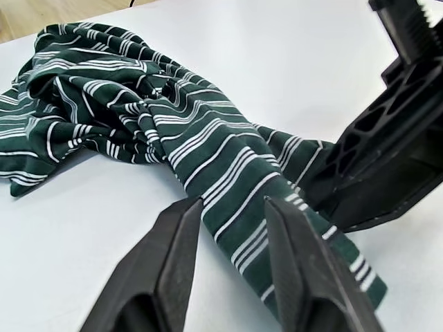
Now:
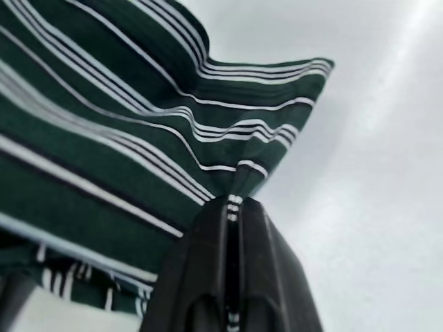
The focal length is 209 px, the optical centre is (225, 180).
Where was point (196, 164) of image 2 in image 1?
moved
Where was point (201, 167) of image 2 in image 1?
moved
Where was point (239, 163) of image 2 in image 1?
moved
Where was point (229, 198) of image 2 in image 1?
moved
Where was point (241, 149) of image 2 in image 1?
moved
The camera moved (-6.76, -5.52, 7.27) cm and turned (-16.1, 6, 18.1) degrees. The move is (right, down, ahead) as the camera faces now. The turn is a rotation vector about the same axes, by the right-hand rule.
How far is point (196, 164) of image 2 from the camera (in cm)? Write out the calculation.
Same point in image 1: it moved, so can't triangulate
Depth ≈ 10.7 cm
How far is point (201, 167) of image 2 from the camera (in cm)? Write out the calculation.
Same point in image 1: it moved, so can't triangulate
Depth ≈ 10.6 cm
